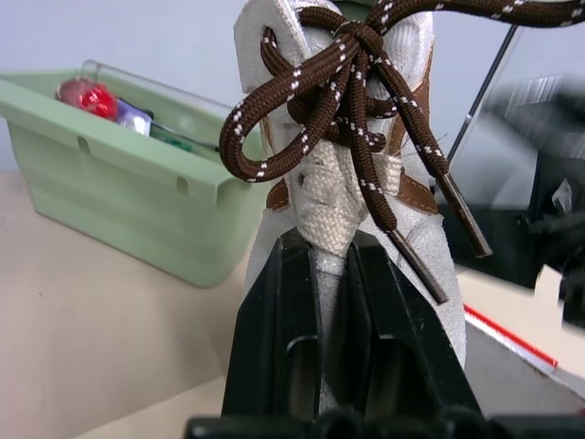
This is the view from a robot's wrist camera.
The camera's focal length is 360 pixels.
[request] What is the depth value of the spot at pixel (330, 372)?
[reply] 74 millimetres.
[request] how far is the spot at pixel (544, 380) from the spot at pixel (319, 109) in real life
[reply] 303 millimetres.
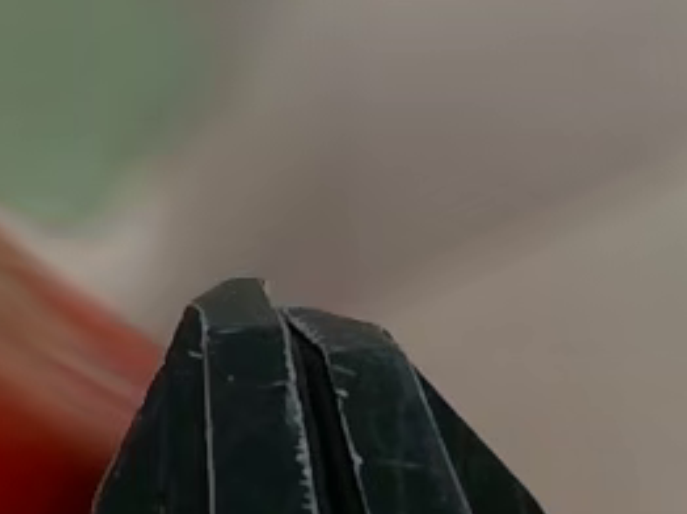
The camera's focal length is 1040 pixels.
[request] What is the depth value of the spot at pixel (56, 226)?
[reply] 360 millimetres.
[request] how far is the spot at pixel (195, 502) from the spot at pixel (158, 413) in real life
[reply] 10 millimetres.
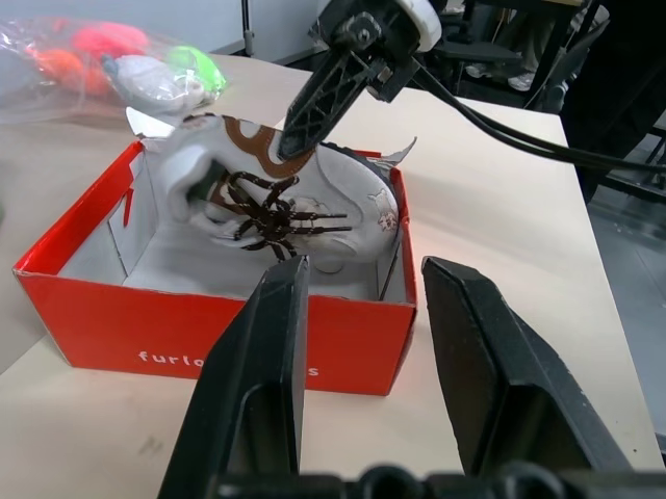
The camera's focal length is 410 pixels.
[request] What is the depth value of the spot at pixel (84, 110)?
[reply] 479 millimetres.
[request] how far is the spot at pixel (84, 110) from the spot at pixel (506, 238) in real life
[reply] 489 millimetres.
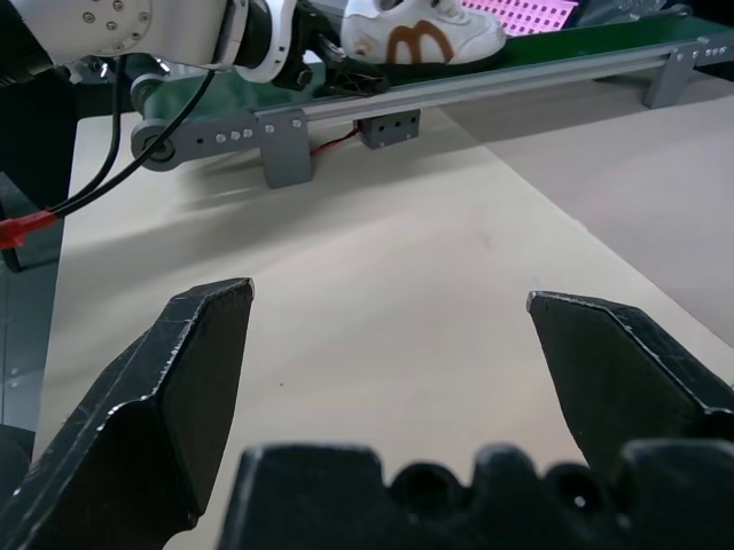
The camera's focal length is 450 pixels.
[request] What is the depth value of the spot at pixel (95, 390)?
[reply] 60 millimetres.
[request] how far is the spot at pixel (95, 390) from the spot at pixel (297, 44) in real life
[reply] 328 millimetres.
